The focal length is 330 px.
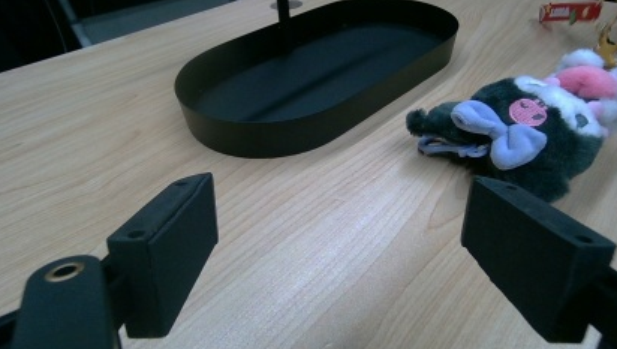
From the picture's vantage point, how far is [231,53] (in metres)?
0.31

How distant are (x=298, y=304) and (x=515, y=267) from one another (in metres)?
0.10

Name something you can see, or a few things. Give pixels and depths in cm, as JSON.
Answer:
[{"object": "black oval tray", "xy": [238, 137], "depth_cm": 22.2}]

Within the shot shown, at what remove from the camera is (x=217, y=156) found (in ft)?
0.78

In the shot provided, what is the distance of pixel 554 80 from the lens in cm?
19.8

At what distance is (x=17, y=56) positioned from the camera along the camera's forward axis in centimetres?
126.7

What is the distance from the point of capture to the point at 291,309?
0.499 ft

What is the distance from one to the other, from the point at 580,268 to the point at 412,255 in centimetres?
11.1

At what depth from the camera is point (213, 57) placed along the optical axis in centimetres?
30.2

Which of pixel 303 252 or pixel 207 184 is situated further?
pixel 303 252

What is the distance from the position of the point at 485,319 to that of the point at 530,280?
0.289 feet

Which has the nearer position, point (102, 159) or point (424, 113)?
point (424, 113)

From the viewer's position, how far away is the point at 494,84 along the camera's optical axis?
200mm

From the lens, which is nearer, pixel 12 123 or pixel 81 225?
pixel 81 225

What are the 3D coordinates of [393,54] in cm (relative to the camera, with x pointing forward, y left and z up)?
(33.8, -8.8, 12.5)

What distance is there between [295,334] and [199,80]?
0.770 ft

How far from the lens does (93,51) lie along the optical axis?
40.0 cm

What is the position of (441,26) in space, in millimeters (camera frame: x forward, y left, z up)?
(349, -143, 160)
